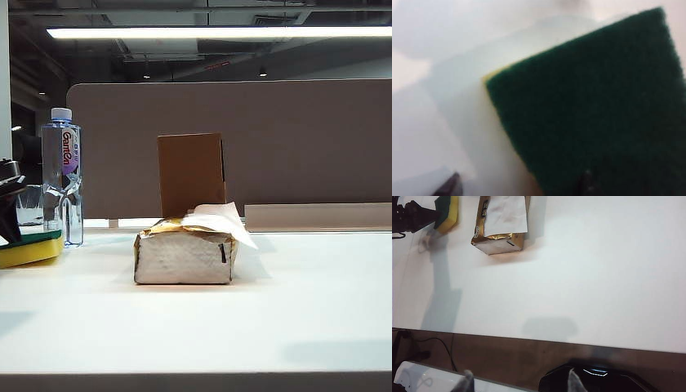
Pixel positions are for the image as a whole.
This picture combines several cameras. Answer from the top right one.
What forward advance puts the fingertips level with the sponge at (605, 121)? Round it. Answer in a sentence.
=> Only counting the approach direction, the sponge at (605, 121) is forward of the fingertip plane by 2 cm.
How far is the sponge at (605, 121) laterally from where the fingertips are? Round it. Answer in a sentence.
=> The sideways correction needed to align the end effector with the sponge at (605, 121) is 3 cm right.
